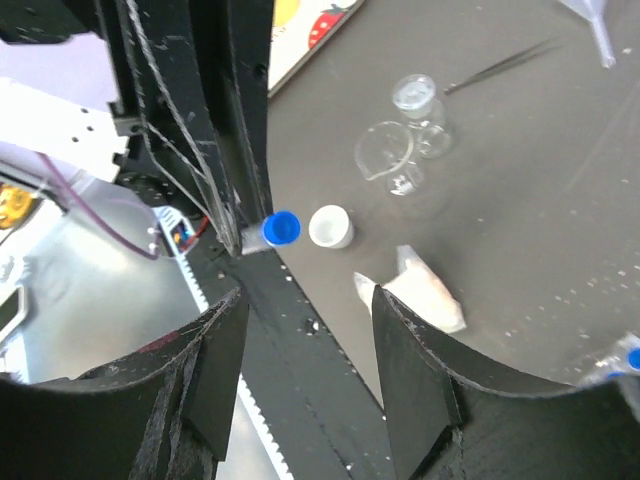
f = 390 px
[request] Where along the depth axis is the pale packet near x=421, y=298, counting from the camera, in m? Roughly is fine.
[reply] 0.36m
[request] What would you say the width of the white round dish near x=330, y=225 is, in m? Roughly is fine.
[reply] 0.05m
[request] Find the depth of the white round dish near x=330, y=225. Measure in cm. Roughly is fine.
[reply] 43cm
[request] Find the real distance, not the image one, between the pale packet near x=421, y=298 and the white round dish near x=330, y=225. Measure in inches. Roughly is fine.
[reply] 5in
